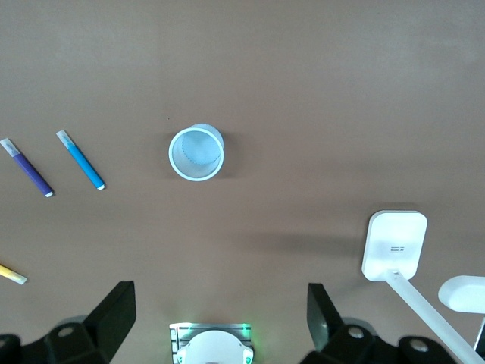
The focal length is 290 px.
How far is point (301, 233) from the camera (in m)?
0.640
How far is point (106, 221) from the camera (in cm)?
62.5
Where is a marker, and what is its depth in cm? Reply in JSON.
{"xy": [7, 144], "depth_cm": 56.3}
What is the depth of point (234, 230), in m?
0.636
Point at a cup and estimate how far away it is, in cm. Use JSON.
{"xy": [195, 149], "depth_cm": 57.4}
